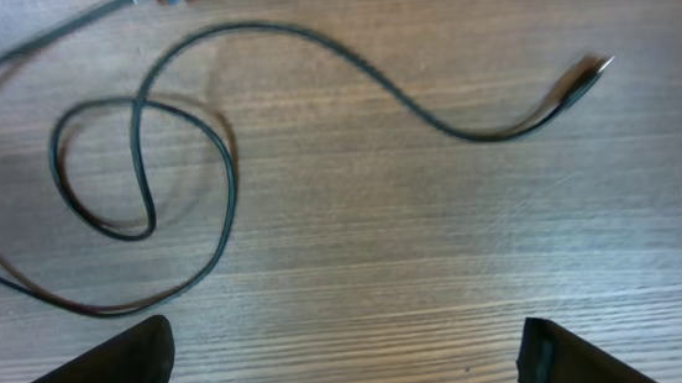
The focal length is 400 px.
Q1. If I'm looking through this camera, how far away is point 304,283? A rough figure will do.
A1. 23 cm.

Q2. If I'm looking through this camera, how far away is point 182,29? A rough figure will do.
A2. 18 cm.

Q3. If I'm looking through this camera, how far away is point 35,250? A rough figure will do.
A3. 22 cm.

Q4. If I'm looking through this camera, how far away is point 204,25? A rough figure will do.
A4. 18 cm.

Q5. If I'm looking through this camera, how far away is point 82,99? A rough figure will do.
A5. 19 cm.

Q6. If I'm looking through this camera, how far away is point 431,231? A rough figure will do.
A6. 22 cm.

